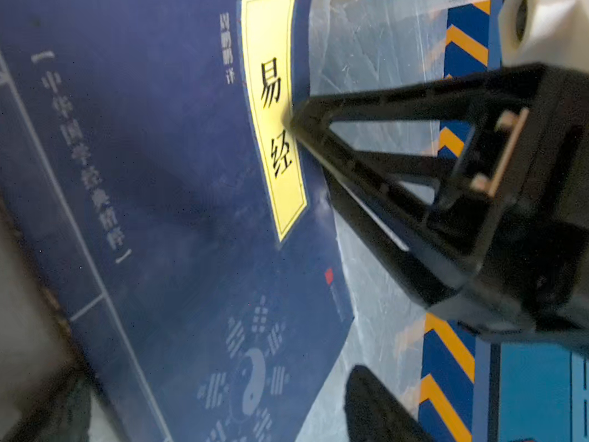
<question>Measure the surface at (113, 283) to the surface at (530, 358), straight line. Tell me briefly.</question>
<answer>Somewhere around 0.555 metres.</answer>
<question>Would the surface at (466, 2) be more than 1 metre from the camera in this shot? Write 1 for yes and 0 for no.</question>
<answer>0</answer>
<question>The surface at (113, 283) and the surface at (289, 283): how much farther off is the second one? Tell me briefly.</question>
<answer>Close to 0.082 metres.</answer>
<question>Check which of the surface at (586, 201) and the surface at (46, 142) is farther from the camera. Answer in a sentence.</question>
<answer>The surface at (586, 201) is deeper.</answer>
